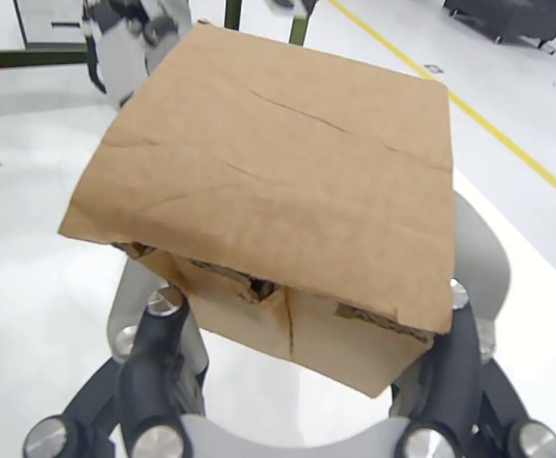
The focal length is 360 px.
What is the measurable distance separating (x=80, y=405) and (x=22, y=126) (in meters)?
0.445

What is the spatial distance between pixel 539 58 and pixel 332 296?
4.300 m

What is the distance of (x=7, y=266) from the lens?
310 millimetres

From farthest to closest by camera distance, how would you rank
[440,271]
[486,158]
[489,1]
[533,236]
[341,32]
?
[489,1]
[341,32]
[486,158]
[533,236]
[440,271]

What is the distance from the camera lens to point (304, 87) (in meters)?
0.098

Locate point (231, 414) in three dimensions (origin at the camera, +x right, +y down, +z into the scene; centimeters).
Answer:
(-3.4, 12.9, 26.0)

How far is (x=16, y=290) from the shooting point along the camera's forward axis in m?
0.298

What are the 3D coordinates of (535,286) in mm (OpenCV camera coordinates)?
(269, 62, 360)

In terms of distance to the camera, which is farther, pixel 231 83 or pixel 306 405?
pixel 306 405

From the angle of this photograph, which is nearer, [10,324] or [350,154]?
[350,154]

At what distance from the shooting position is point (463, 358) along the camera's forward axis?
0.072m

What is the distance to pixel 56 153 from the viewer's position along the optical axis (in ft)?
1.307

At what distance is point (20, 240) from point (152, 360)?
316 millimetres

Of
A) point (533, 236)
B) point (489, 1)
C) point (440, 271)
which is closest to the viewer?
point (440, 271)

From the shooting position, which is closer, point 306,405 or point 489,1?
point 306,405

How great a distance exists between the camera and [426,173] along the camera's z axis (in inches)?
3.28

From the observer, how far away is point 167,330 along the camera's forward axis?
88mm

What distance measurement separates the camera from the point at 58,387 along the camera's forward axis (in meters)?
0.258

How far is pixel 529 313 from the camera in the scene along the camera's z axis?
13.36 inches

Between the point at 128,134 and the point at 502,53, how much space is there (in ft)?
12.935

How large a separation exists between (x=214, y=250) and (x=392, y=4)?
4221mm

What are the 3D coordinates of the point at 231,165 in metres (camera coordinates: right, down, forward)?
(-0.011, -0.014, 0.082)

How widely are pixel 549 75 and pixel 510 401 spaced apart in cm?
389.7
